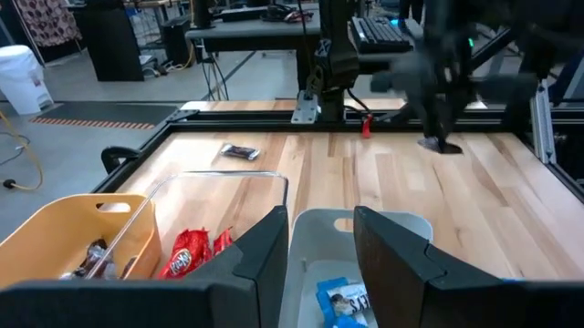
**Question:** How should the TCP move, along its own three axes, to reach the yellow bin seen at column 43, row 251, in millimeters?
**Answer:** left 309, down 157 and forward 194

